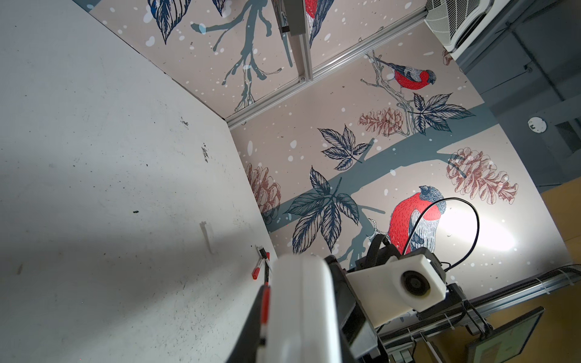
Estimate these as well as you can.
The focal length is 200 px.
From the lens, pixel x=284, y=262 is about 6.7 cm away.
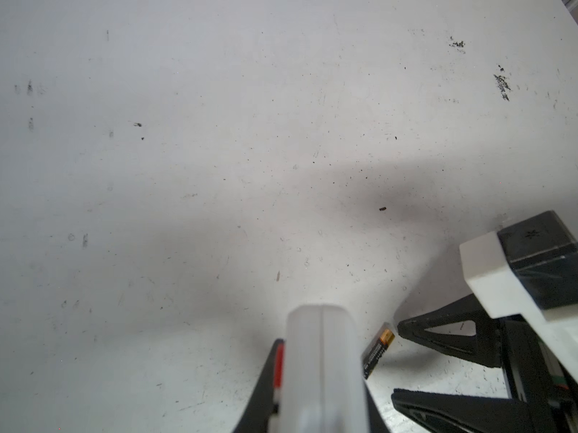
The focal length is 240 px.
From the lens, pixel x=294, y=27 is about 31.8 cm away.
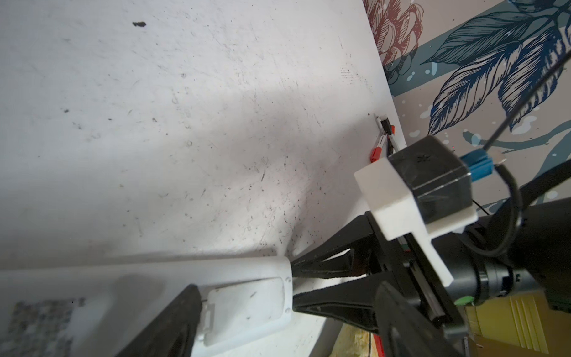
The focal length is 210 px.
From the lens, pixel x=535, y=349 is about 49.2 cm away.
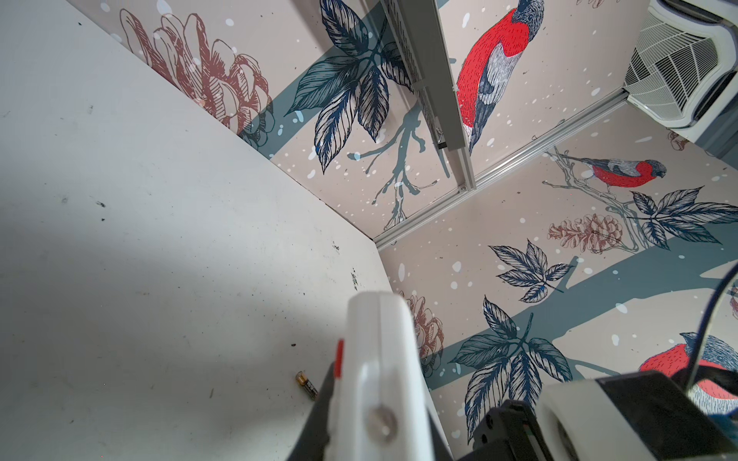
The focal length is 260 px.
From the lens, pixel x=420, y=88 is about 42.8 cm away.
